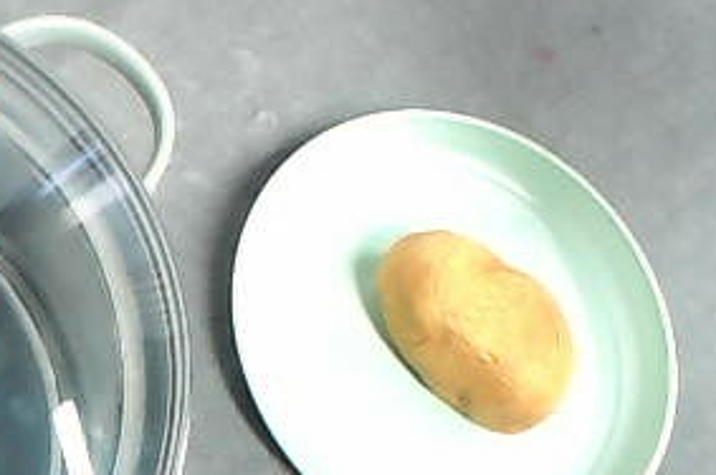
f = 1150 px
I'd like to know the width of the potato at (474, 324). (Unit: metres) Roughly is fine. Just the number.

0.06

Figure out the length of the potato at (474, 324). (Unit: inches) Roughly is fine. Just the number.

4

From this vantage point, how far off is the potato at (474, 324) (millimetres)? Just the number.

469

